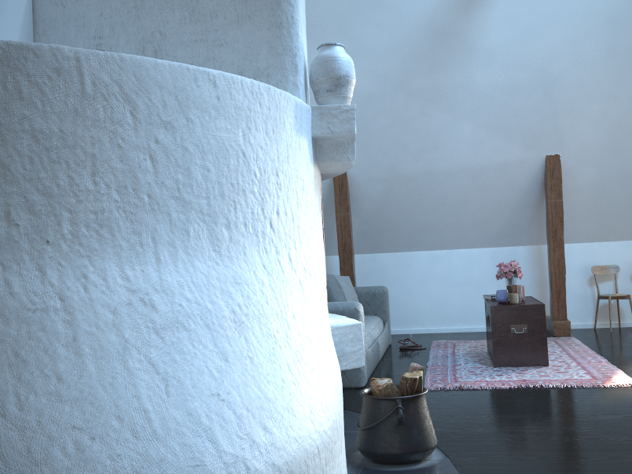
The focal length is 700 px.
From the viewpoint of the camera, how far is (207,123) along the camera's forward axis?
2.24 meters

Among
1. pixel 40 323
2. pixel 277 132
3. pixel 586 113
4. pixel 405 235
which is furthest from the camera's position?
pixel 405 235

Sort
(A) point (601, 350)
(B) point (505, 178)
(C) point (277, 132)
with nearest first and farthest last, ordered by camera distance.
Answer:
(C) point (277, 132) < (A) point (601, 350) < (B) point (505, 178)

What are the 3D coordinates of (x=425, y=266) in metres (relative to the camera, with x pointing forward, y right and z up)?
(8.08, 1.27, -0.35)

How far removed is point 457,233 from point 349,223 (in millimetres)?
1275

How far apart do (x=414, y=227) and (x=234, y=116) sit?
18.8ft

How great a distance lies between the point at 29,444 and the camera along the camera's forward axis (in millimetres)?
1620

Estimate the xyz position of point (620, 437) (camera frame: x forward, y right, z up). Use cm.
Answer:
(341, 149, -98)

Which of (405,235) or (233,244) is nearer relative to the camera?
(233,244)

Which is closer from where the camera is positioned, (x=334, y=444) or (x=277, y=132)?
(x=334, y=444)

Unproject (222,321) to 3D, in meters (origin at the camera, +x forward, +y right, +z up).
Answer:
(2.08, -0.28, -0.25)

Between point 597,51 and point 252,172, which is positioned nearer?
point 252,172

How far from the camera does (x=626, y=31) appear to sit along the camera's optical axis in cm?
618

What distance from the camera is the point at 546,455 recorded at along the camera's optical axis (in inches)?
126

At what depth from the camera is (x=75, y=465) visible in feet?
5.28

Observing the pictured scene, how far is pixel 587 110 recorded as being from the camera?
672 centimetres

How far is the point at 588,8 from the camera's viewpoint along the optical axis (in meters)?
6.09

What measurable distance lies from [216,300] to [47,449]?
652 millimetres

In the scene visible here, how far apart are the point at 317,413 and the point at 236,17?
5.54ft

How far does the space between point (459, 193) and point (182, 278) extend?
5811 mm

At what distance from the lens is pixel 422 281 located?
8.08 metres

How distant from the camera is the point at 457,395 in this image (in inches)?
181

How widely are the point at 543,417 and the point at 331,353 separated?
174cm
